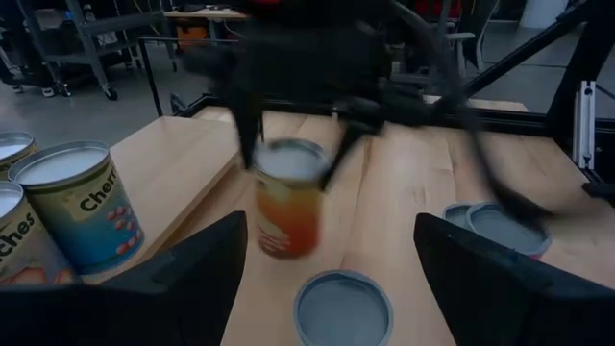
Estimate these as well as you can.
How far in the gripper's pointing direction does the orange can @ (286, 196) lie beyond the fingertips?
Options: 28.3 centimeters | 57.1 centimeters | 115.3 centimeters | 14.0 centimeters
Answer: 14.0 centimeters
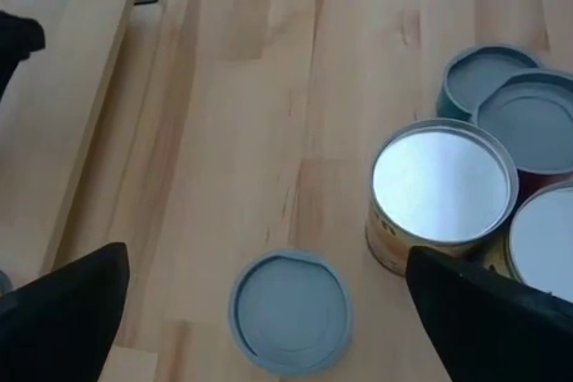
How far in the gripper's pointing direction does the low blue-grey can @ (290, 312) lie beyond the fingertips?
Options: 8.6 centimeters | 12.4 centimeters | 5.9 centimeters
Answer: 8.6 centimeters
